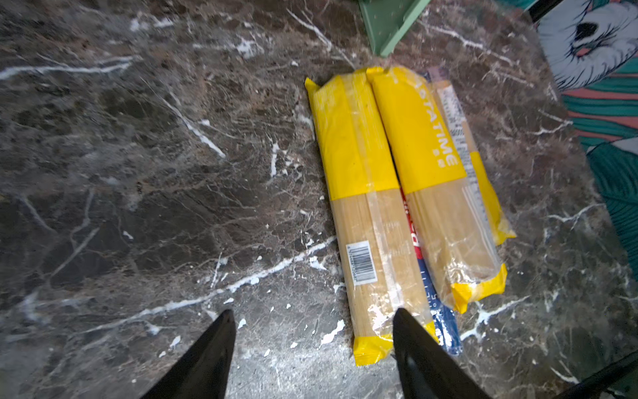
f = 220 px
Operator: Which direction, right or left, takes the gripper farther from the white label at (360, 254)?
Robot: left
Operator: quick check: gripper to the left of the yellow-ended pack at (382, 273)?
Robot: yes
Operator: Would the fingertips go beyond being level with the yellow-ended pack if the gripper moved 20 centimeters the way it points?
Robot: yes
